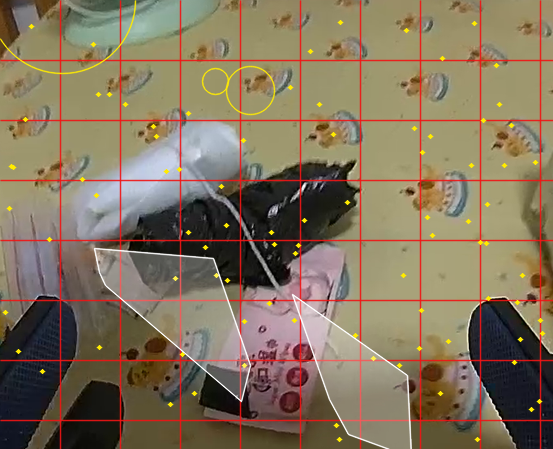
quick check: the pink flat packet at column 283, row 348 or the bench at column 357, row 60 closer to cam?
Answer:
pink flat packet
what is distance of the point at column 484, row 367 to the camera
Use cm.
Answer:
10.6
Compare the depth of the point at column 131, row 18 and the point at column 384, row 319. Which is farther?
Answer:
point at column 131, row 18
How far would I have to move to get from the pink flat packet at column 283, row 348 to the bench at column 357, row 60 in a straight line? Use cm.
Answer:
25.9
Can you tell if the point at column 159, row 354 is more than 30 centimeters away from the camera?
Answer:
No.
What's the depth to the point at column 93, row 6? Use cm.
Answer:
45.9
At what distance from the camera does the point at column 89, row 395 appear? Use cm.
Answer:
10.8
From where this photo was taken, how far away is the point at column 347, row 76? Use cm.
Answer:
35.8
